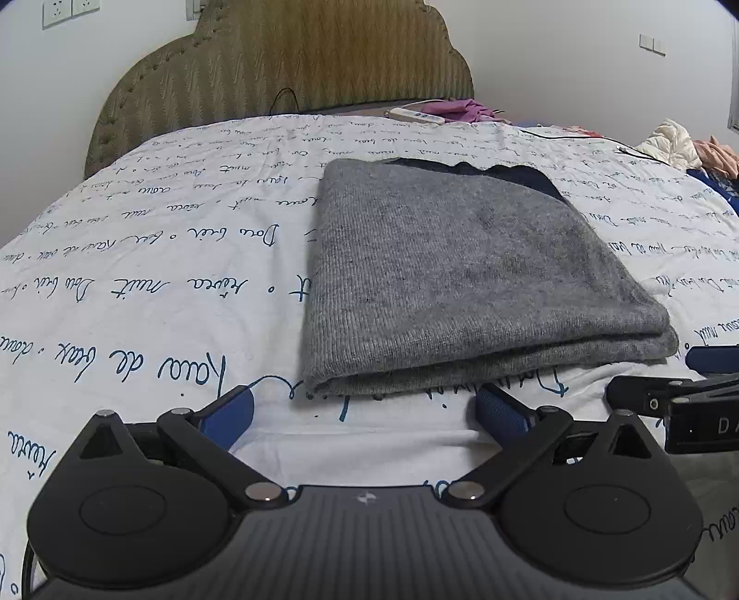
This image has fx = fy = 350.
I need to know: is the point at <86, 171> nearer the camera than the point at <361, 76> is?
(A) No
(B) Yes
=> (B)
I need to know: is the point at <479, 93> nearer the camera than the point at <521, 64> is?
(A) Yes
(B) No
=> (B)
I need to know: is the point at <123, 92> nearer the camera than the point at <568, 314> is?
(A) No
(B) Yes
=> (A)
